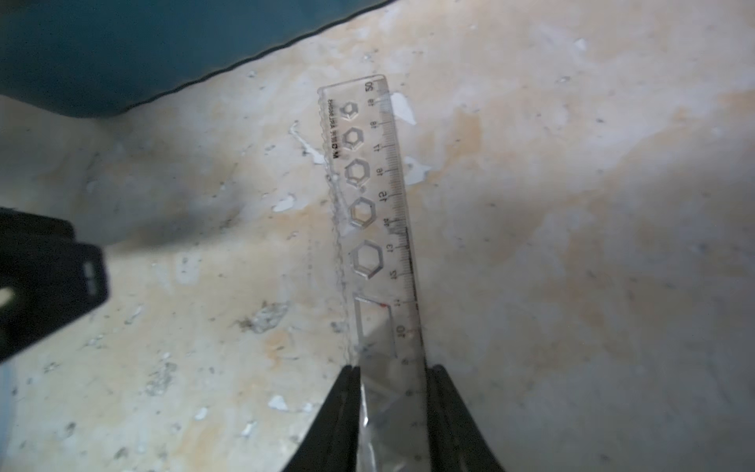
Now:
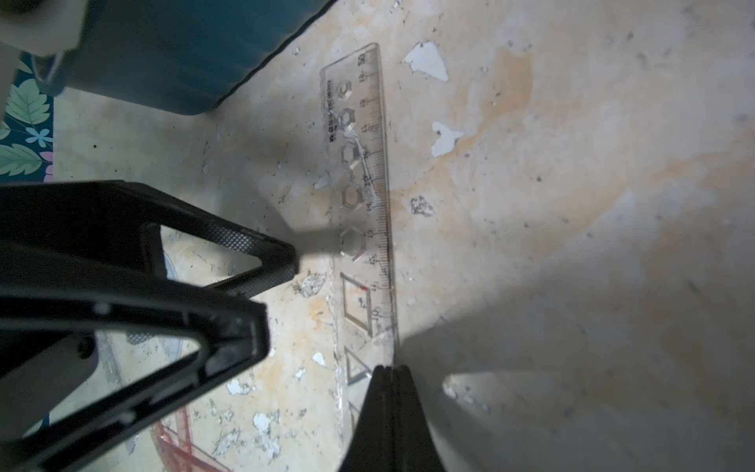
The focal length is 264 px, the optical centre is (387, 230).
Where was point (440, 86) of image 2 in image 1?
[409, 128]
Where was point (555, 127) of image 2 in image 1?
[500, 168]
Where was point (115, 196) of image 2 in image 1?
moved
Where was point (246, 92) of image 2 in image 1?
[173, 103]
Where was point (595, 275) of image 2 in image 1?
[537, 275]
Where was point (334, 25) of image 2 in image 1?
[300, 59]
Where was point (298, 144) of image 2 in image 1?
[253, 166]
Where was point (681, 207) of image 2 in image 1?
[579, 224]
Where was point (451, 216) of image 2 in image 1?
[426, 235]
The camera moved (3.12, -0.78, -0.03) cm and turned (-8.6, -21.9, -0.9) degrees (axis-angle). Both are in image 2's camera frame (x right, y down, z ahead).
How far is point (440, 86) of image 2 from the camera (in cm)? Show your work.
In image 1: (409, 128)
Lens distortion: small, but non-square pixels can throw off triangulation
Depth by eye: about 9.4 cm
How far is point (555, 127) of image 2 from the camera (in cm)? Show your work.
In image 1: (500, 168)
Lens distortion: small
Without the rotation = (500, 168) rotated by (8.6, 21.9, 0.9) degrees = (667, 100)
Disparity in x = 667 - 555 = 112 px
Pixels from centre = 667 - 387 = 280 px
Depth = (focal length * move right - pixels from centre * move ahead) / disparity = (264 * 3.12 - 280 * (-0.03)) / 112 = (823.68 - (-8.4)) / 112 = 832.08 / 112 = 7.4 cm
